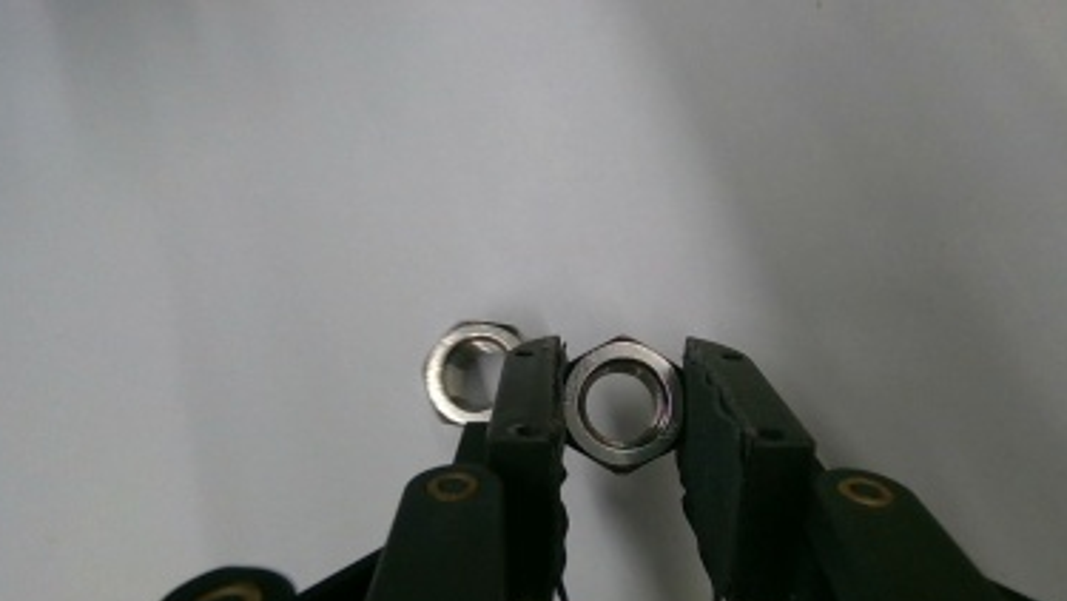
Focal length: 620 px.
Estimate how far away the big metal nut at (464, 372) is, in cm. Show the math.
True size ≈ 2.1 cm
Opposite edges: (445, 420), (486, 322)
Size in the image = √((486 − 445)² + (420 − 322)²) = 106 px
Depth = focal length × true size ÷ size in the image = 620 × 2.1 ÷ 106 = 12.3 cm
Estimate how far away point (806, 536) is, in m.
0.07
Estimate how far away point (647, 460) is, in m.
0.09
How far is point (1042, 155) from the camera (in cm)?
12.3
